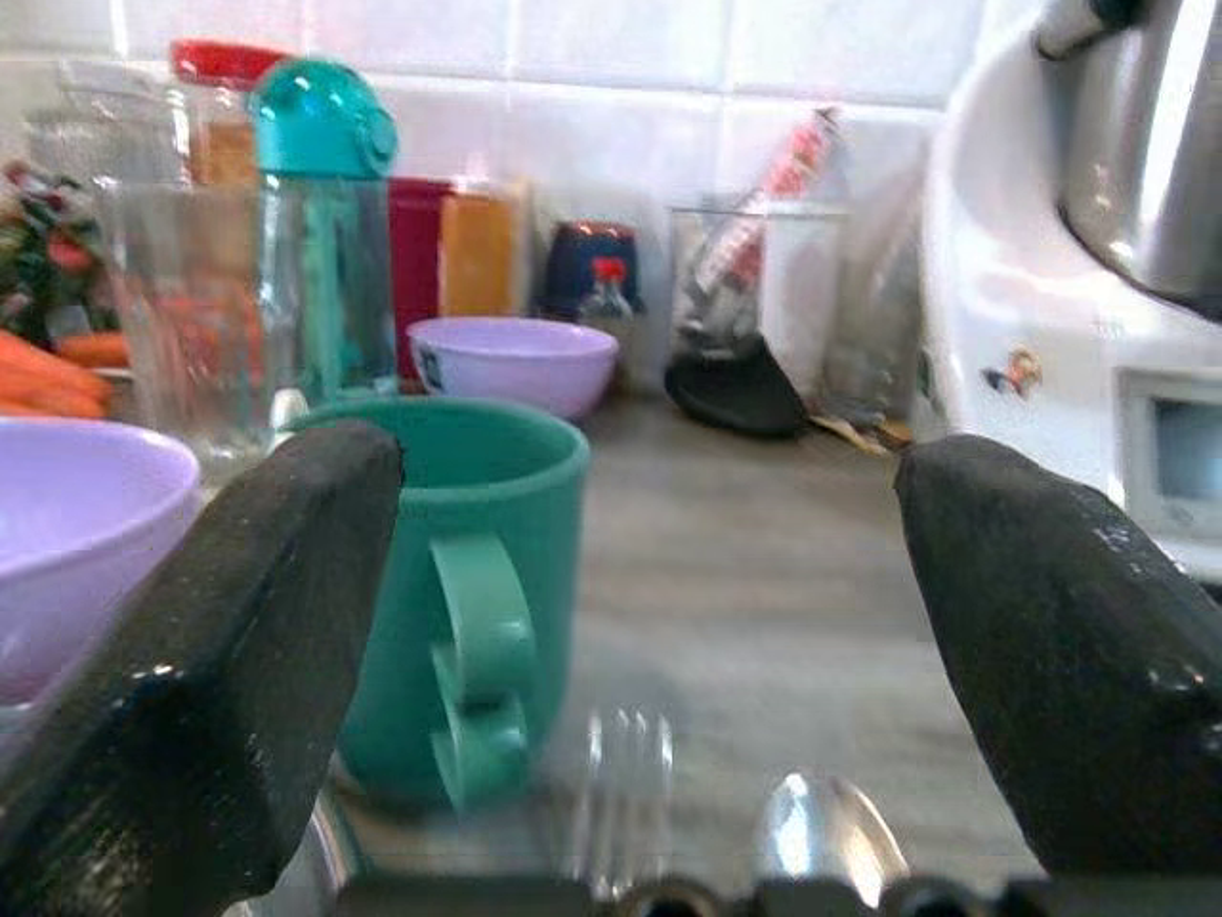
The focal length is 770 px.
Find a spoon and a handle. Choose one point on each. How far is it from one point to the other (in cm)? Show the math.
Spoon: at (821, 830), depth ≈ 17.9 cm
Handle: at (485, 669), depth ≈ 15.8 cm
Difference in the image plane ≈ 8.7 cm
Depth difference = 17.9 - 15.8 = 2.1 cm
Distance = √(difference in the image plane² + depth difference²) = √(8.7² + 2.1²) = 8.9 cm
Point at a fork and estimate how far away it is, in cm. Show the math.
Pixel: (621, 812)
Edges: (576, 799), (669, 810)
Size in pixels = √((669 - 576)² + (810 - 799)²) = 94 px
Real size ≈ 2.4 cm
Distance from the camera = focal length × real size / size in pixels = 770 × 2.4 / 94 = 19.7 cm
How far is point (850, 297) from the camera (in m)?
0.594
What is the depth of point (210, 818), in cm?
6.0
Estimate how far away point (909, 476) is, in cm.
9.9
